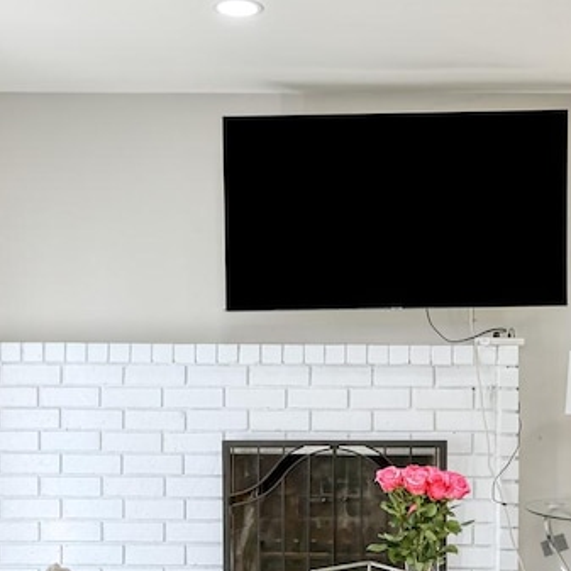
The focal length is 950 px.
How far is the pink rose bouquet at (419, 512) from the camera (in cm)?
239.3
